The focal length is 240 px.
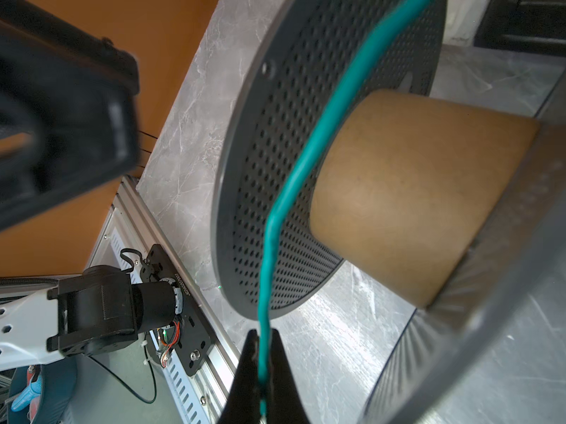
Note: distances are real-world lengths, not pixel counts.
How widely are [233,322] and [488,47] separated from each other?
34.8cm

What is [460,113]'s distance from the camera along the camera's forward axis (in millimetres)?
91

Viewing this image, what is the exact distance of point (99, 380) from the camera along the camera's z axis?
45.6 centimetres

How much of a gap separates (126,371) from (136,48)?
1.801ft

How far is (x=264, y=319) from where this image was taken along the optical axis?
0.269ft

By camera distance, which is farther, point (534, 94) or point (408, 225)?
point (534, 94)

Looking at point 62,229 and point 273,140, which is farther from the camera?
point 62,229

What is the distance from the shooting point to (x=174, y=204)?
0.403 meters

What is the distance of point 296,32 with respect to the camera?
0.066 metres

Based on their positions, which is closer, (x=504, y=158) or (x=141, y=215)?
(x=504, y=158)

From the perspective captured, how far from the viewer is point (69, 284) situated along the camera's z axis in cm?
24.9

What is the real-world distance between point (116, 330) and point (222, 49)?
0.411 meters

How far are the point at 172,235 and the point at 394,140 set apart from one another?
386mm

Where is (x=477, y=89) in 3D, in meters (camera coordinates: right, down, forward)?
(0.158, -0.094, 0.207)

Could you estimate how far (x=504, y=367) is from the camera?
18.3 cm

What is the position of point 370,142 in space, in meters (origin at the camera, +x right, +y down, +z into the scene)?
(0.034, -0.026, 0.098)

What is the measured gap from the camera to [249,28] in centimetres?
35.8
